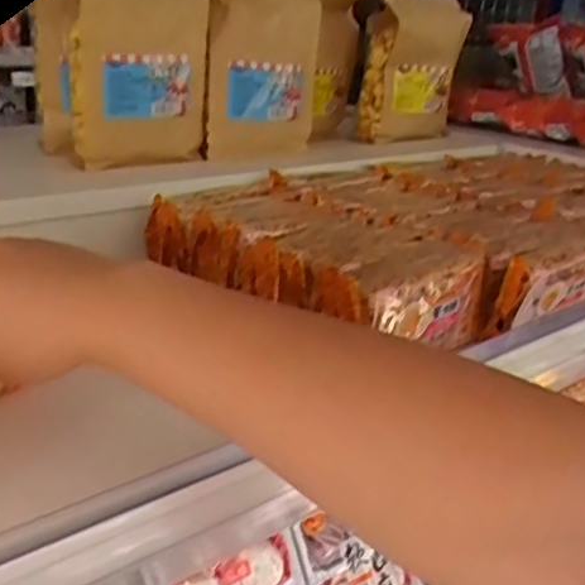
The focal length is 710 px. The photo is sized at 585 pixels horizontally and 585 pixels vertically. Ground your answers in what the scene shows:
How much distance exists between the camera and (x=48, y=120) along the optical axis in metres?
0.75

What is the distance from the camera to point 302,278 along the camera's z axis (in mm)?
494

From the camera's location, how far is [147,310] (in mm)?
330

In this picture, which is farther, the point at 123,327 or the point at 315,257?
the point at 315,257

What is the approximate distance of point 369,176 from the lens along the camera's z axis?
0.76m

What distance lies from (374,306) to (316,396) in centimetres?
14.5

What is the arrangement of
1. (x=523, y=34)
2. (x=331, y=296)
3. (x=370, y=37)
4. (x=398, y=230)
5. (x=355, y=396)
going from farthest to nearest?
(x=523, y=34) → (x=370, y=37) → (x=398, y=230) → (x=331, y=296) → (x=355, y=396)

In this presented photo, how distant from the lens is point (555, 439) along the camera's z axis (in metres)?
0.28

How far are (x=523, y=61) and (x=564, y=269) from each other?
625 mm

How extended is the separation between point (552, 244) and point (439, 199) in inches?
6.29

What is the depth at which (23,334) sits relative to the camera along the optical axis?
1.142 feet

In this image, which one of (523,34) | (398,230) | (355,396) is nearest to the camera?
(355,396)

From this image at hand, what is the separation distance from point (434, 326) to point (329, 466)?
0.20m

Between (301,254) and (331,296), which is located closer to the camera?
(331,296)

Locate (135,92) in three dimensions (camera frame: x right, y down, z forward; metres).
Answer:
(-0.149, -0.190, 0.684)

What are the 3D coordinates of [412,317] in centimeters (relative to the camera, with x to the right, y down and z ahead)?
(7.8, 1.6, 45.8)

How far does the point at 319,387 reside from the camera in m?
0.30

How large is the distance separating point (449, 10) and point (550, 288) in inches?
18.31

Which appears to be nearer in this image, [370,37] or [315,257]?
[315,257]

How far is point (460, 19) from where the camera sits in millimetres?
861

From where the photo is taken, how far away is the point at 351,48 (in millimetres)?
900

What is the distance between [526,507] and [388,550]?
6.8 centimetres

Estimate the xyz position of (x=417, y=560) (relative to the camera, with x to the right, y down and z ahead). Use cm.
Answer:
(5.3, 11.4, 29.9)
